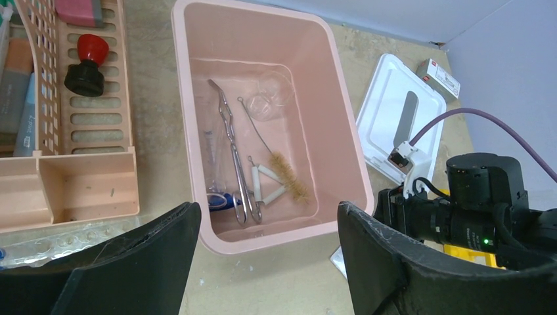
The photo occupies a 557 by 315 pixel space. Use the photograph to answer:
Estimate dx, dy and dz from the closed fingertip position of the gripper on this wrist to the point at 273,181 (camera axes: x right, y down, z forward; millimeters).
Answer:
(-7, 9, 303)

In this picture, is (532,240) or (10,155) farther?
(10,155)

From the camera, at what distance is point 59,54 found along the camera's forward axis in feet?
1.209

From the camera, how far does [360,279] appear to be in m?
0.107

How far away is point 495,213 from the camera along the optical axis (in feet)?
0.999

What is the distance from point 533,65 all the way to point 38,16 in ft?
2.898

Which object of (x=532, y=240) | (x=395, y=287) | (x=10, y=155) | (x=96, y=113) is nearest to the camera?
(x=395, y=287)

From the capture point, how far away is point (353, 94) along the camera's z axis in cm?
58.6

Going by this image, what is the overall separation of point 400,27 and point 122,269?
2.600 feet

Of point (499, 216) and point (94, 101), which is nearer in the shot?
point (499, 216)

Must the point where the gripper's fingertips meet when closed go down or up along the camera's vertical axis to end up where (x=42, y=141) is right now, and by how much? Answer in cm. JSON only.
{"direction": "up", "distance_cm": 4.4}

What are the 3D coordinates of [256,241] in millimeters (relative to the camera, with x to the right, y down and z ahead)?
(-26, 79, 275)

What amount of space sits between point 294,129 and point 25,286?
44.1cm

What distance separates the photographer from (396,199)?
0.397 m

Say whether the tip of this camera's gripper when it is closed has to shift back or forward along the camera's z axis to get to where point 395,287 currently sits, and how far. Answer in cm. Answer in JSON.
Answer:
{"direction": "back", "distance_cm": 7.4}

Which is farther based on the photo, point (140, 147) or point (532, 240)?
point (140, 147)

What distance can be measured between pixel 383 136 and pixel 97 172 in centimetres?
49.4

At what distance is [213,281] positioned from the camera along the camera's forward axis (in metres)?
0.384

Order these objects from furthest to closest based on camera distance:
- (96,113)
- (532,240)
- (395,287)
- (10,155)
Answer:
(96,113) > (10,155) > (532,240) > (395,287)

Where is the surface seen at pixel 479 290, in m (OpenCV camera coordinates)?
(0.032, 0.021, 0.045)

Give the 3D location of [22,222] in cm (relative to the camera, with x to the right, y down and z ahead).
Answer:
(-27.1, 6.5, 29.1)

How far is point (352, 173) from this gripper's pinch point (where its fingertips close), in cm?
24.0

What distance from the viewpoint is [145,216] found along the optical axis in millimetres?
370

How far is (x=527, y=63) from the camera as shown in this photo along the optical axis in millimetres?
633

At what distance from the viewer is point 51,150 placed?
311mm

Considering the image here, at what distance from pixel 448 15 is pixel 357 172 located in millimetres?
588

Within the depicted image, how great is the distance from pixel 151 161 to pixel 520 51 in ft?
2.671
